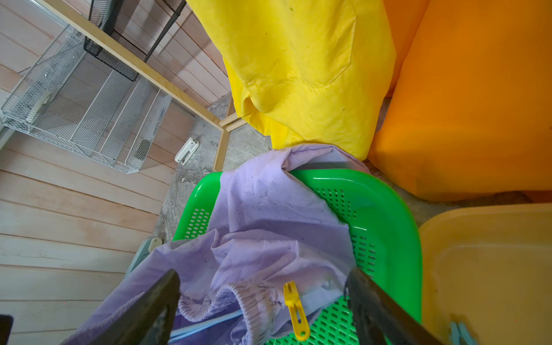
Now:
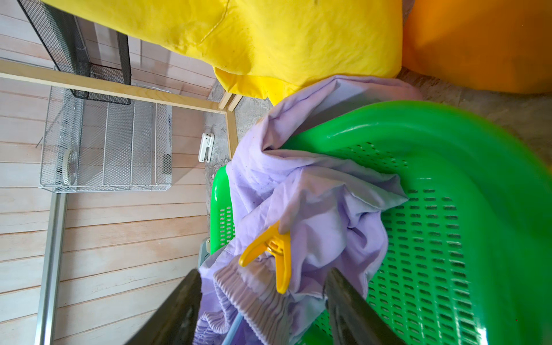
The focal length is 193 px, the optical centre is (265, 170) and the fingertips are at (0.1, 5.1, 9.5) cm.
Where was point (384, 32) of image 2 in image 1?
[365, 136]
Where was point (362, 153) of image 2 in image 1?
[334, 197]
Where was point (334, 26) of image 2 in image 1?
[345, 122]
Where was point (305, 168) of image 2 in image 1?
[300, 193]
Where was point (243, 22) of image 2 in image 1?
[290, 89]
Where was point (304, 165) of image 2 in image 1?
[300, 191]
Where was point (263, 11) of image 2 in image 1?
[318, 99]
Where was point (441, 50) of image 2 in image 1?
[387, 158]
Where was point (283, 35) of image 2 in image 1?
[321, 114]
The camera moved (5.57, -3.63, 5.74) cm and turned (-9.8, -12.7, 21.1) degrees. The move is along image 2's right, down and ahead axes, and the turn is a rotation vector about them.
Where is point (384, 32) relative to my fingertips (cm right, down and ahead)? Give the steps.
Same point in image 1: (365, 136)
Lens distortion: small
Corrected for the turn = (365, 136) rotated by (9.8, 12.7, -21.1) degrees = (405, 41)
Disparity in x = 405 - 384 = 21 px
Pixels from centre = 405 - 265 = 140 px
Depth = (focal length * move right - pixels from centre * move ahead) / disparity = (193 * 5.57 - 140 * 5.74) / 21 = (1075.01 - 803.6) / 21 = 271.41 / 21 = 12.9 cm
Right of the camera ~ 8.1 cm
Down from the camera ~ -8.7 cm
Offset = (right, down, depth) - fingertips = (8.1, -8.7, 12.9) - (0.1, 5.1, 9.5) = (8.0, -13.8, 3.4) cm
If I closed now, would that point be between the fingertips? no
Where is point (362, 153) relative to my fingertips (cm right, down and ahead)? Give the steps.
Same point in image 1: (334, 197)
Lens distortion: small, but non-square pixels can throw off triangulation
Depth ~ 14.7 cm
Right of the camera = (x - centre x) * depth / focal length = (362 - 265) * 14.7 / 193 = 7.4 cm
Down from the camera = (y - centre y) * depth / focal length = (153 - 170) * 14.7 / 193 = -1.3 cm
Offset = (right, down, depth) - fingertips = (7.4, -1.3, 14.7) - (0.1, 5.1, 9.5) = (7.3, -6.4, 5.2) cm
If I closed now, would that point be between the fingertips? no
